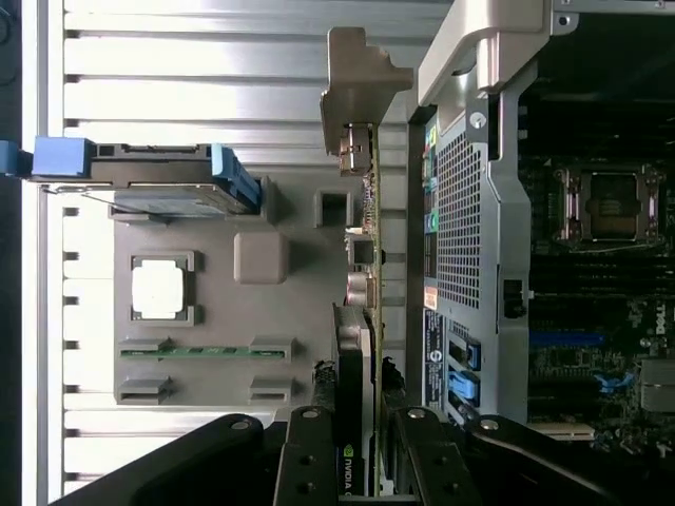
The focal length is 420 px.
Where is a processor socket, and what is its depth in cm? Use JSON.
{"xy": [610, 200], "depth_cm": 36.2}
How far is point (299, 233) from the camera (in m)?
0.373
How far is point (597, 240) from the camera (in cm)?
36.1
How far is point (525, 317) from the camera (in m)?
0.211
